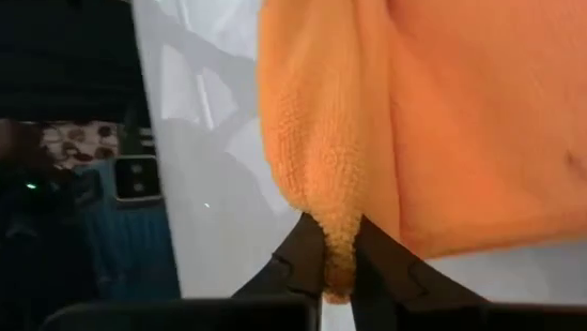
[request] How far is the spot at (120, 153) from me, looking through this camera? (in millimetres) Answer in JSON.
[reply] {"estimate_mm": 335}
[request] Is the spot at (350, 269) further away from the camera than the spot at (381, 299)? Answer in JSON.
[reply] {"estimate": true}
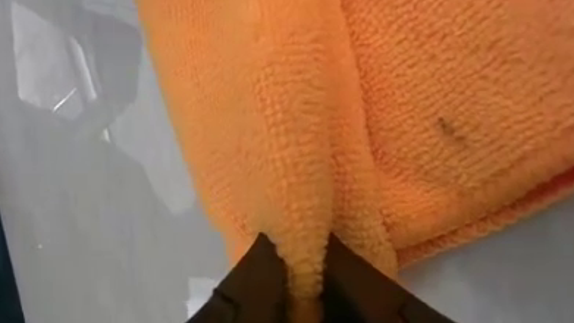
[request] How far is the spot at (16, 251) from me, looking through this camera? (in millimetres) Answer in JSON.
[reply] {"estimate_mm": 300}
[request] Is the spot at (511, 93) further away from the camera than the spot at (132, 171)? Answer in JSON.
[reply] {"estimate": false}
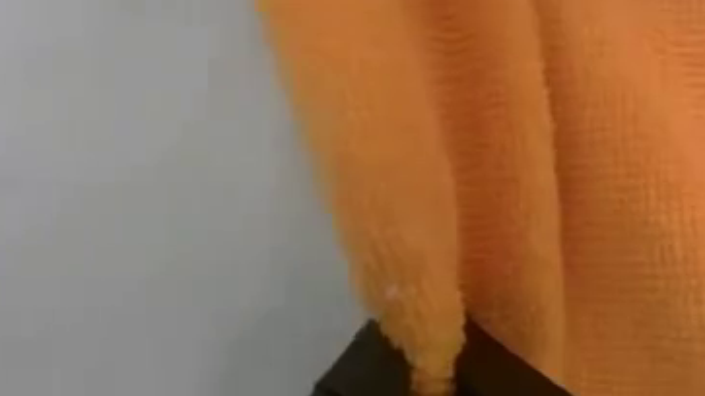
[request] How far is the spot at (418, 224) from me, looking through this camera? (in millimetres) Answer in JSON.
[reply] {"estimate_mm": 106}
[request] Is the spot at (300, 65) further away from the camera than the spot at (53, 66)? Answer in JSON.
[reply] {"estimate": false}
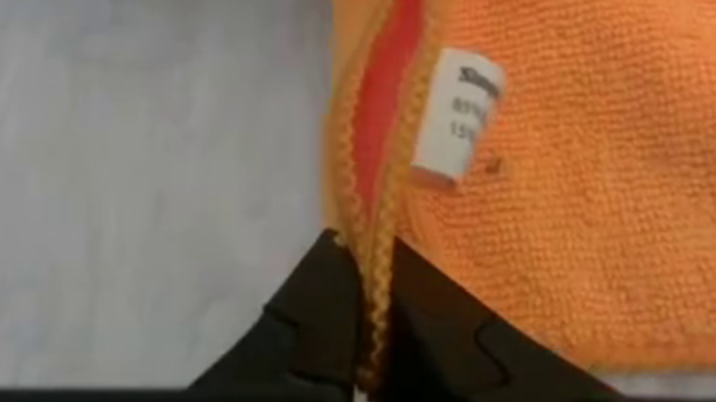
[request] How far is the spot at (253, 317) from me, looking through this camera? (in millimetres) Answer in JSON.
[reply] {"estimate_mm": 139}
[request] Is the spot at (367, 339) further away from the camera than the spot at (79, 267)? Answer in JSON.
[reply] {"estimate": false}
